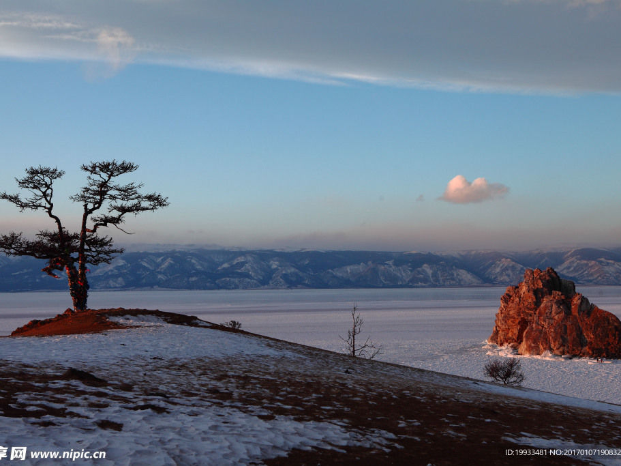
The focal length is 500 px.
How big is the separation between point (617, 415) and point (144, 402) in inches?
692

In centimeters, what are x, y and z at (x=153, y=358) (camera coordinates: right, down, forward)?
(-552, 440, 1767)

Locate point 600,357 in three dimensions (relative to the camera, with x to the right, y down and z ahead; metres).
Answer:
(36.29, 15.60, 63.04)

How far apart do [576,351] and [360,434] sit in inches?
2492

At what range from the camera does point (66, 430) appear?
9.52 meters

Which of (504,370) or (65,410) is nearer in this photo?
(65,410)

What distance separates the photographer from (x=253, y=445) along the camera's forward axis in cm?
1002

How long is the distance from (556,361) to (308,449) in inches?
2441

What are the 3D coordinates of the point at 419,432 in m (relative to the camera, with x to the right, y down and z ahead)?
(2.70, 4.94, 12.47)

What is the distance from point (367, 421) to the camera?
12920 millimetres

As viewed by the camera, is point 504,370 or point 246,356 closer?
point 246,356

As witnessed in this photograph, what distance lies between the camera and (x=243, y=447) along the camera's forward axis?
9813 millimetres

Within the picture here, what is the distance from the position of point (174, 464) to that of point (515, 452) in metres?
7.86

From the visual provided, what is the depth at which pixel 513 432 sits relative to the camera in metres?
13.8

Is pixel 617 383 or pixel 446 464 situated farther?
pixel 617 383

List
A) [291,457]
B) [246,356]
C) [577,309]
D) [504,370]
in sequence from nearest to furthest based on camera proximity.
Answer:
[291,457] < [246,356] < [504,370] < [577,309]

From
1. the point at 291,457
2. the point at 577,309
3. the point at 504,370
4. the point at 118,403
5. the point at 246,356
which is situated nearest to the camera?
the point at 291,457

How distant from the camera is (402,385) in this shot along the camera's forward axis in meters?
19.4

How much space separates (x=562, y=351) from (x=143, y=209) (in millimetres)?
55827

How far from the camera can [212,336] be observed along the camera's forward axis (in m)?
24.4

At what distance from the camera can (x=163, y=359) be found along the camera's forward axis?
17.7 meters

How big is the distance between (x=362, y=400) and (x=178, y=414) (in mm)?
6080

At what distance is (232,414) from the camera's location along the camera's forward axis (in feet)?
39.6
